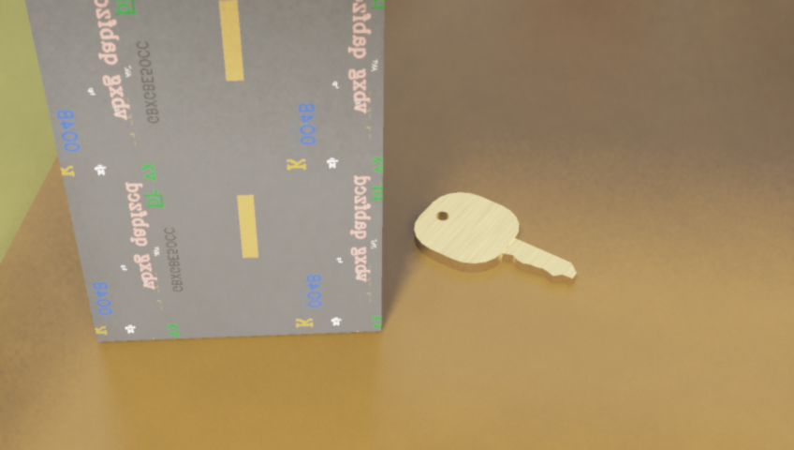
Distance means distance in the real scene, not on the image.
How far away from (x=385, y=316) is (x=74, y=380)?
0.08 metres

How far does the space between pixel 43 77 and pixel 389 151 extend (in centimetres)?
13.9

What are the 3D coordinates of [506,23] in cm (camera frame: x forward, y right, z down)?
(43.9, 3.8, -7.1)

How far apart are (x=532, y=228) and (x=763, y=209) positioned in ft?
0.23

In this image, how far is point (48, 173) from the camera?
0.37 meters

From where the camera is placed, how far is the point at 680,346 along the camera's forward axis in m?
0.33

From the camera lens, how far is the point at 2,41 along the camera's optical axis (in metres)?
0.44

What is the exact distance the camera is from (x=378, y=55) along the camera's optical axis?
26.9cm

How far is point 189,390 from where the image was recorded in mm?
312

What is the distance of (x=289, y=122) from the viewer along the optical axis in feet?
0.92

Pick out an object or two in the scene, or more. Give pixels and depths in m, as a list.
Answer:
- key [481, 238]: 0.350 m

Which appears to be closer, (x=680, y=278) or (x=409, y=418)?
(x=409, y=418)

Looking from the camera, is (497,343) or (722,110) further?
(722,110)

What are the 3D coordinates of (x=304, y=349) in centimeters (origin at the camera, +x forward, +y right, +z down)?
(32.3, -2.4, 3.2)

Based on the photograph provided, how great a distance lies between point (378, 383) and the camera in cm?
31.5

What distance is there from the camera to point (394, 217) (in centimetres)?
36.1

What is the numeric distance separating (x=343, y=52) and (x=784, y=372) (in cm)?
14.3

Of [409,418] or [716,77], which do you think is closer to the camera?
[409,418]
